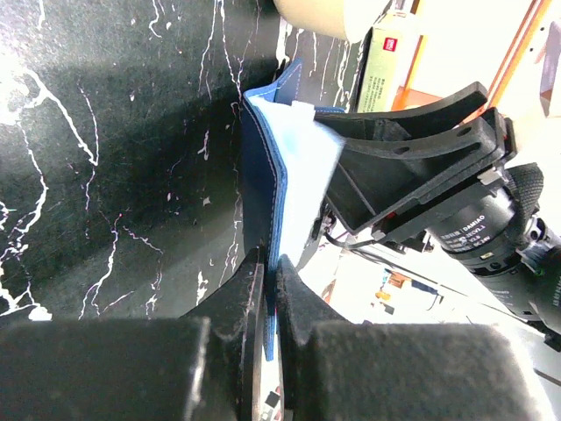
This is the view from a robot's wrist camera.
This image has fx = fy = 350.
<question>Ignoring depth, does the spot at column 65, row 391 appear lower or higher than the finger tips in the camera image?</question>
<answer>The spot at column 65, row 391 is lower in the camera image.</answer>
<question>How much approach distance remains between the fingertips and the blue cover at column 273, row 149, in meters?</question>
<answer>Something like 0.014 meters.</answer>
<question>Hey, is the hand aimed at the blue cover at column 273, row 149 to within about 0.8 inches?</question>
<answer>nope</answer>
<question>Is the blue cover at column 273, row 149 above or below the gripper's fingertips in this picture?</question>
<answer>In the picture, the blue cover at column 273, row 149 is above the gripper's fingertips.</answer>
